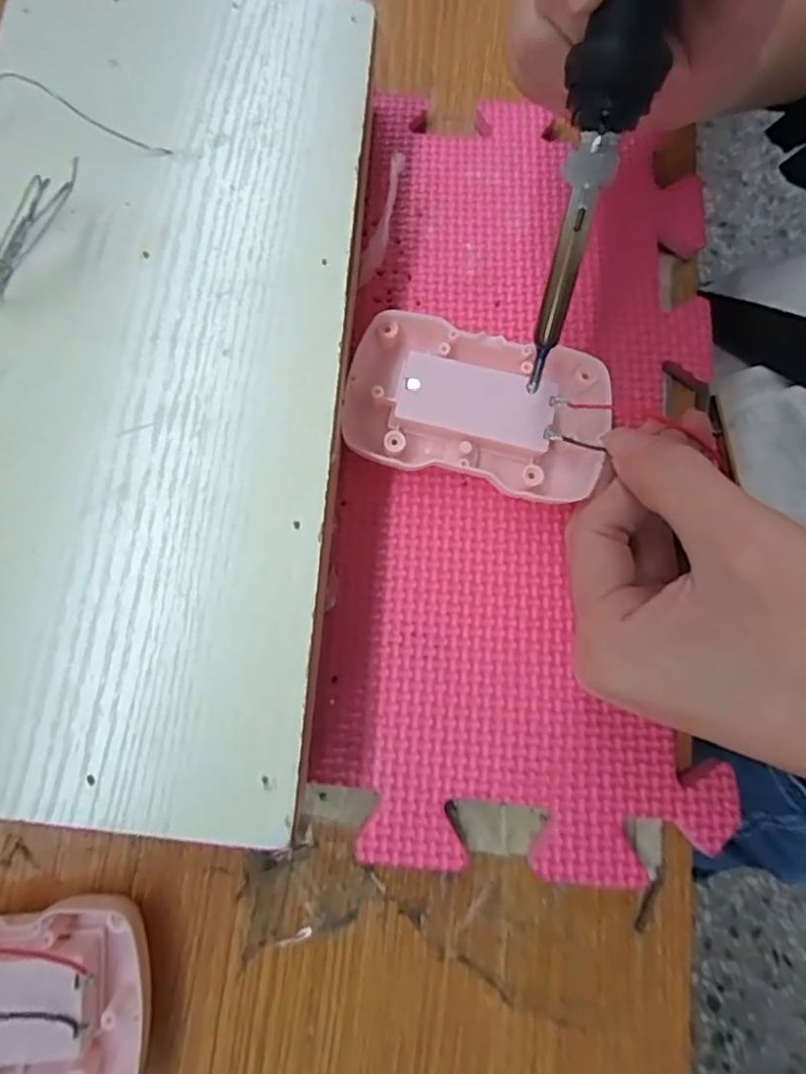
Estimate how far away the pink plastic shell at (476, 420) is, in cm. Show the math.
Opposite edges: (346, 378), (604, 437)
Real size ≈ 9.4 cm
Apparent size = √((604 − 346)² + (437 − 378)²) = 265 px
Focal length ≈ 570 px
Distance from the camera = focal length × real size ÷ apparent size = 570 × 9.4 ÷ 265 = 20.2 cm
